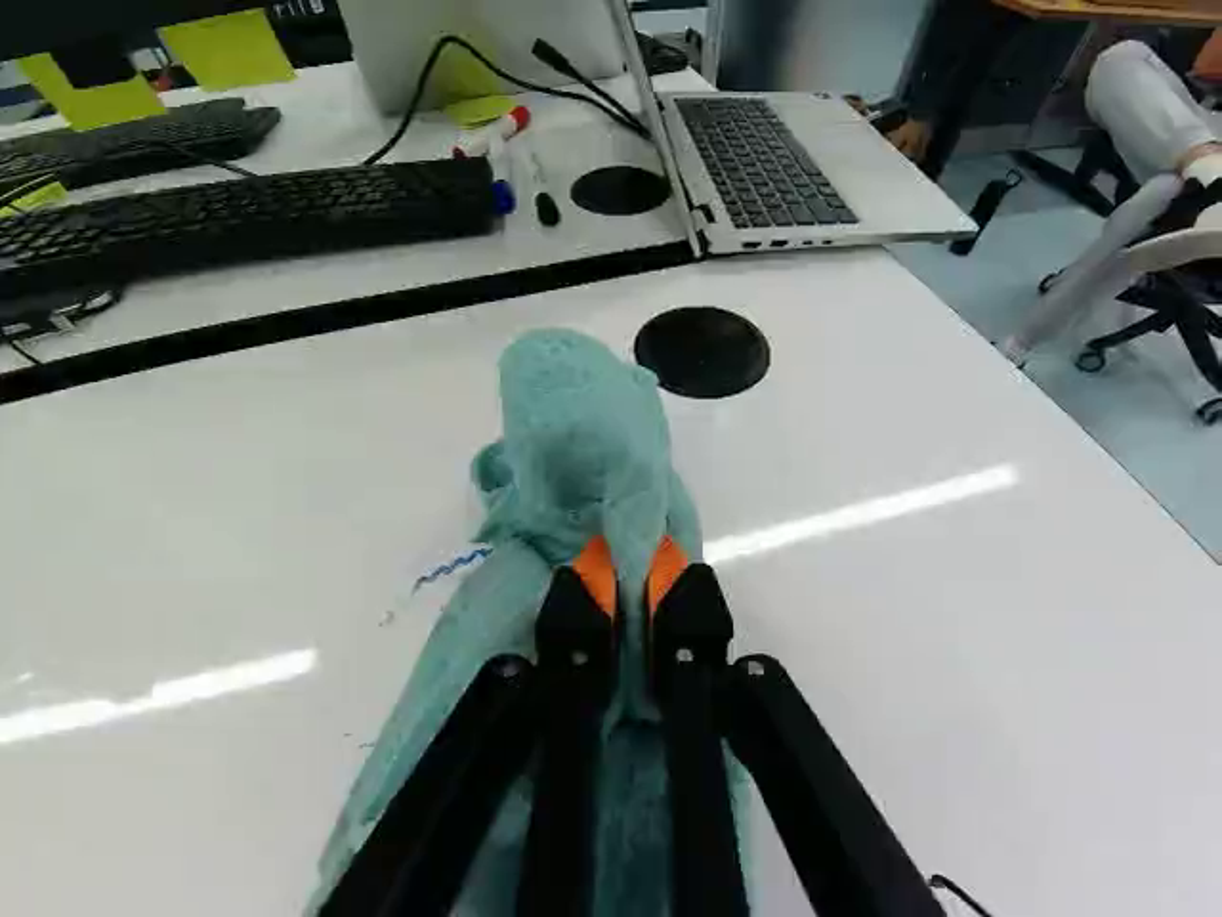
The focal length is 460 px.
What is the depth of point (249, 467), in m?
0.25
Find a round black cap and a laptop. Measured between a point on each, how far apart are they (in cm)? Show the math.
Round black cap: at (703, 350), depth ≈ 30.2 cm
Laptop: at (772, 169), depth ≈ 40.9 cm
Difference across the image ≈ 21.0 cm
Depth difference = 40.9 − 30.2 = 10.7 cm
Distance = √(difference across the image² + depth difference²) = √(21.0² + 10.7²) = 23.6 cm
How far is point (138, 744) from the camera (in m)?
0.17
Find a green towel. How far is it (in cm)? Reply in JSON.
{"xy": [583, 430], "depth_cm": 15.3}
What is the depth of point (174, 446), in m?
0.26
